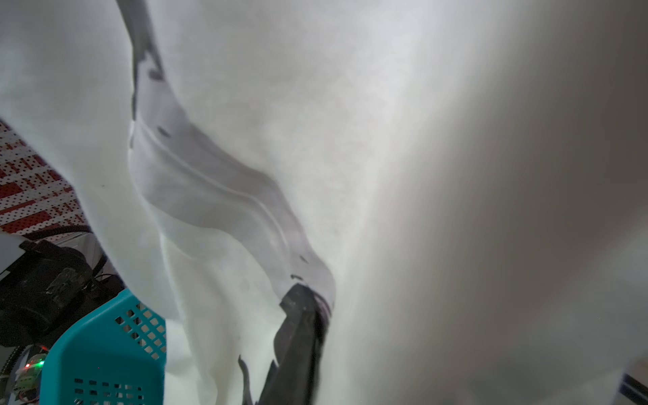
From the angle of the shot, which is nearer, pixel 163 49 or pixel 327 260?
pixel 163 49

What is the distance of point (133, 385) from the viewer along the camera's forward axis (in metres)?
0.287

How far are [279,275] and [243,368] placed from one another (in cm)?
10.2

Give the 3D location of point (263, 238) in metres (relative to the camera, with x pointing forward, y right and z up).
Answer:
(0.100, -0.028, -0.016)

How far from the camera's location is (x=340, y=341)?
0.249 feet

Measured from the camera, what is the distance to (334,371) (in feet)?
0.219

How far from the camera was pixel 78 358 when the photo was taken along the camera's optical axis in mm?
270

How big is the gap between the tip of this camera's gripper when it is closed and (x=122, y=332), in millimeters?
350

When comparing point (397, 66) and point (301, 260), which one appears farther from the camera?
point (301, 260)

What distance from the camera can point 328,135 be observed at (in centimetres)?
6.4

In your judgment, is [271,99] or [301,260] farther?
[301,260]

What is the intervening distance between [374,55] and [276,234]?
0.224 ft

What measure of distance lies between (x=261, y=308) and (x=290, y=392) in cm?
7.8

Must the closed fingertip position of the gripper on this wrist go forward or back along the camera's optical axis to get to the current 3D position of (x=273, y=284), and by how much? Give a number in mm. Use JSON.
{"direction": "forward", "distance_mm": 18}

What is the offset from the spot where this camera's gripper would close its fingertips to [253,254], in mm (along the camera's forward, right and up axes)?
(17, -36, 25)

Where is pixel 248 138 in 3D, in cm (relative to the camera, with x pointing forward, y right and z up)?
(7.0, -2.4, 1.7)

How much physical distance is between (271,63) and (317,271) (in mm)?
70

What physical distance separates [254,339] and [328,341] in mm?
91

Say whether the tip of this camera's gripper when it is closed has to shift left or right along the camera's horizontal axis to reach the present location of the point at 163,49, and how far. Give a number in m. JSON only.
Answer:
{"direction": "left", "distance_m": 0.043}

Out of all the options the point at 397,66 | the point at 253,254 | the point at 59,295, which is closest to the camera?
the point at 397,66

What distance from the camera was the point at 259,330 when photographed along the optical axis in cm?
13.9

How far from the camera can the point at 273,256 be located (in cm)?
10.3

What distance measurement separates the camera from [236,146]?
7.1 cm

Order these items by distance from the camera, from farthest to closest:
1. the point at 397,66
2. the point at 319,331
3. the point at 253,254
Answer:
the point at 253,254, the point at 319,331, the point at 397,66

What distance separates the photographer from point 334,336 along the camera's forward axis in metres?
0.078

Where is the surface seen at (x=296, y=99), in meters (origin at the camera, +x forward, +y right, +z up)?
(0.062, -0.008, 0.025)

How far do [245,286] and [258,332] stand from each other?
0.033 metres
